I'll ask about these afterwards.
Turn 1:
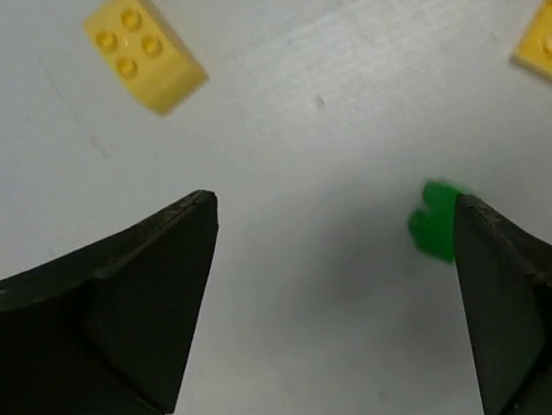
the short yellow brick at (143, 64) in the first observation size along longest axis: 6 cm.
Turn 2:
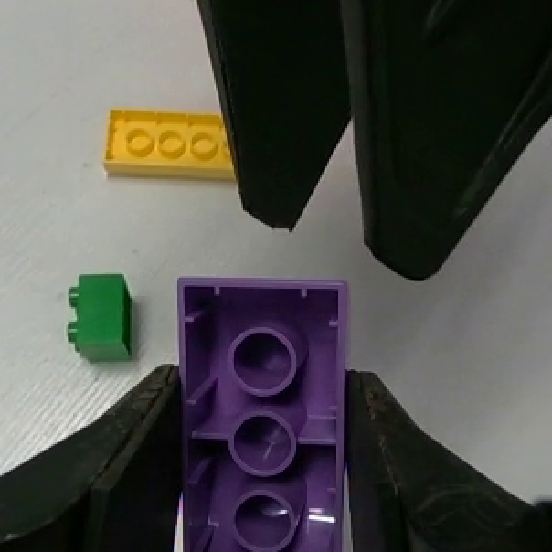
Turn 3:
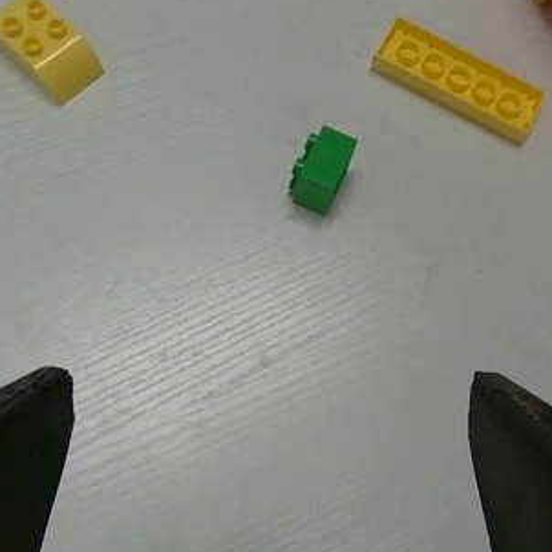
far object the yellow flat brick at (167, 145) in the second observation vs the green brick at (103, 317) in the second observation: The yellow flat brick.
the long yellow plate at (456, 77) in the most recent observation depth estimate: 41 cm.
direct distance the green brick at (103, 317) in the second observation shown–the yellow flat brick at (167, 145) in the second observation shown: 10 cm.
